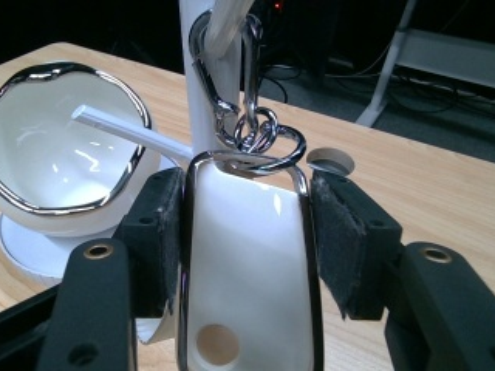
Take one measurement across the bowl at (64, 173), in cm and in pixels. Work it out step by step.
Real span ~ 12.6 cm
Edges: (13, 218), (112, 77)
Apparent span = sqrt((112 - 13)**2 + (218 - 77)**2) = 172 px
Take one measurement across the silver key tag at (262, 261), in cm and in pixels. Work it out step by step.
Real span ~ 3.2 cm
Edges: (181, 261), (314, 261)
Apparent span = 314 - 181 = 133 px
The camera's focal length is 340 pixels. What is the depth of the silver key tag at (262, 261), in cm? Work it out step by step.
Depth = focal length * real span / apparent span = 340 * 3.2 / 133 = 8.2 cm
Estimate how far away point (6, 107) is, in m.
0.248
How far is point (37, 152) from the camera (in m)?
0.276
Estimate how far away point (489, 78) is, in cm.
126.8
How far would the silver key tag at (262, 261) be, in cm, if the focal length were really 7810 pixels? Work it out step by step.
Depth = focal length * real span / apparent span = 7810 * 3.2 / 133 = 187.9 cm
